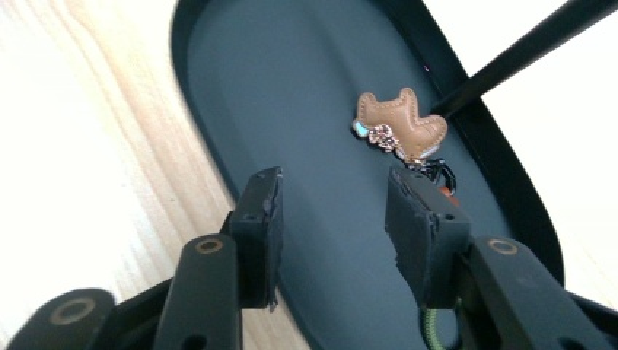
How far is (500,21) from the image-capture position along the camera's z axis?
22.6 cm

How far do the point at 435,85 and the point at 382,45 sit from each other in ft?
0.15

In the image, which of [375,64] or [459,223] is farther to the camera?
[375,64]

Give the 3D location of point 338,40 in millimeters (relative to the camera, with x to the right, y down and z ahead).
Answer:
(21, -92, 216)

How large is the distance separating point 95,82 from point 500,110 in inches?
10.63

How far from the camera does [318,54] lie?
21.3cm

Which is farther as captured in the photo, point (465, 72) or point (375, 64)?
point (375, 64)

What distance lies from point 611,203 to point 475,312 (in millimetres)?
224

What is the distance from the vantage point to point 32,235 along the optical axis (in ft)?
0.61

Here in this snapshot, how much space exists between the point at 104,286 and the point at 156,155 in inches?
3.25

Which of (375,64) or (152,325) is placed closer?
(152,325)

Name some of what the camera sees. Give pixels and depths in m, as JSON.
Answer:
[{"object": "small tan leather keychain charm", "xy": [401, 124], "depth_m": 0.196}, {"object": "thin black rod", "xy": [525, 50], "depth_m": 0.131}, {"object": "dark clasp", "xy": [437, 174], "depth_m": 0.204}]

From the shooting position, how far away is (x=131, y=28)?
0.21 metres

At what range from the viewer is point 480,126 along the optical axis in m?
0.19

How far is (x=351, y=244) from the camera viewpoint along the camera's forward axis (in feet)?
0.65

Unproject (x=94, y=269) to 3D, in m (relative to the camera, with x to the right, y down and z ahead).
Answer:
(-0.126, 0.056, 0.185)

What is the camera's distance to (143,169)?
195mm

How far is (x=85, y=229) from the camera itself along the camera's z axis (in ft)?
0.62
